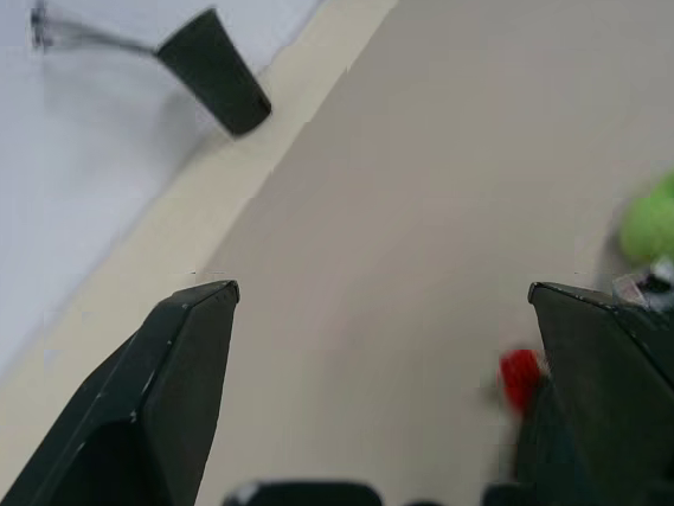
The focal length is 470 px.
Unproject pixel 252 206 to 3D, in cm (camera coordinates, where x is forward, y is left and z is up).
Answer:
(42.7, 7.6, 4.2)

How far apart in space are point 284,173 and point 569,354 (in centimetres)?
37.2

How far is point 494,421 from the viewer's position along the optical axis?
0.599ft

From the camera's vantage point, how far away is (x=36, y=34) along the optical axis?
0.46 m

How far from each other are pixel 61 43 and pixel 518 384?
1.718 ft

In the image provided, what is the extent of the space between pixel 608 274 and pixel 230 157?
431 mm

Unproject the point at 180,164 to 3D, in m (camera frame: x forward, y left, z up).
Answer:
(0.586, 0.194, 0.110)

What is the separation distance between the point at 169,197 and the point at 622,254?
488mm

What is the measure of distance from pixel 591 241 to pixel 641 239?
0.098 feet

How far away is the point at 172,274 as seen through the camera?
42.9 cm

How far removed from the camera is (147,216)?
1.819 feet

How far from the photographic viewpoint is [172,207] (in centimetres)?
53.6

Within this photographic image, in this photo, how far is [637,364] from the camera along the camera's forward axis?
6.7 centimetres

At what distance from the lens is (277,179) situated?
1.430ft

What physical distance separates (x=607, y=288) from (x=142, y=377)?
19.4 cm

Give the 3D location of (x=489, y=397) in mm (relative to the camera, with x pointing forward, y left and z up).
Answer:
(190, -63, -60)

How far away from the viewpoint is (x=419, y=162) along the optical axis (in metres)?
0.33

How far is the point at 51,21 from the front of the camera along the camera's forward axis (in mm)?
461

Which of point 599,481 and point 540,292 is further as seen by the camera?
point 540,292
